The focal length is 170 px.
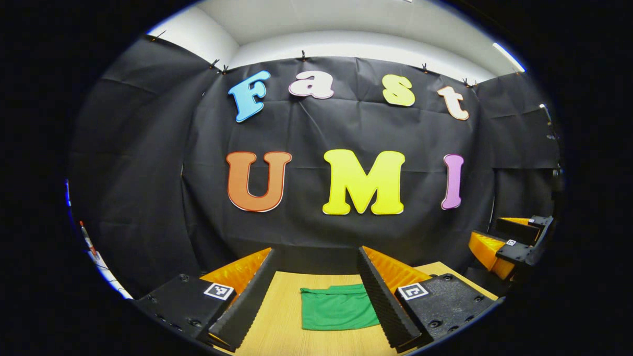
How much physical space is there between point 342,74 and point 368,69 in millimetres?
162

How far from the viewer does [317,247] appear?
620mm

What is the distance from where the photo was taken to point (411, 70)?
0.687 m

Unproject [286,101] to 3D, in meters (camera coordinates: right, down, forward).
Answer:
(-0.151, -0.429, 0.733)

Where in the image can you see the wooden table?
(281, 330)

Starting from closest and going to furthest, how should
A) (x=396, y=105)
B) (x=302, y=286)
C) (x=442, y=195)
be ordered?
(x=302, y=286), (x=442, y=195), (x=396, y=105)

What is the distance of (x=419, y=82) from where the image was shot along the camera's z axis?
2.219ft

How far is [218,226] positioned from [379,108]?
0.987 meters

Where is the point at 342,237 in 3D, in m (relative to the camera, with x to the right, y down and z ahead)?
(0.100, 0.267, 0.616)

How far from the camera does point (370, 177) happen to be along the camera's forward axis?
2.077ft

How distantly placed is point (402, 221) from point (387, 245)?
0.440 feet

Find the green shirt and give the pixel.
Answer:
[338, 308]

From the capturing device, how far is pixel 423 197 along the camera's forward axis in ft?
2.011

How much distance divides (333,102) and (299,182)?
0.449m

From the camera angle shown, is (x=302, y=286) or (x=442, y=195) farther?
(x=442, y=195)

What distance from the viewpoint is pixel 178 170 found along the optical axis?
59.2cm

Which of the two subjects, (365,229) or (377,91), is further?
(377,91)

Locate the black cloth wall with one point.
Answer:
(145,200)

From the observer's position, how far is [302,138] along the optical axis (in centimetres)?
69.8

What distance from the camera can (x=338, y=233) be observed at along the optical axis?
0.619 m
